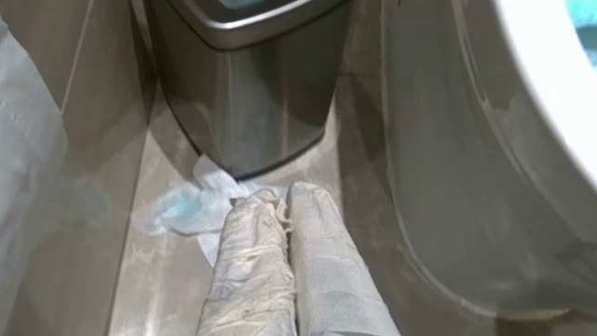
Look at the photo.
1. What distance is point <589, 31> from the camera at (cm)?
62.9 centimetres
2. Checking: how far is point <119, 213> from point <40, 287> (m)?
0.237 metres
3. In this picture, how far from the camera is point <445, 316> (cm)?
74.3 centimetres
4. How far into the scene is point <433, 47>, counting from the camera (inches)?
27.7 inches
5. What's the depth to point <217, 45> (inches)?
21.2 inches
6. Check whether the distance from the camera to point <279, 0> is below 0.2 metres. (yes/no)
no
